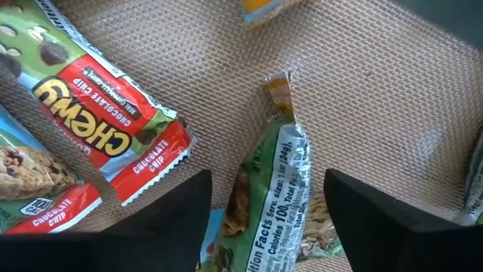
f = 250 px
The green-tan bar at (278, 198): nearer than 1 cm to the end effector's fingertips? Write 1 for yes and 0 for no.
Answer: 0
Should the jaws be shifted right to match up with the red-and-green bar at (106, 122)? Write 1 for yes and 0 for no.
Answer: 0
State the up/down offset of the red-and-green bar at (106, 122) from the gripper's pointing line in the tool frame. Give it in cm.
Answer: 2.9 up
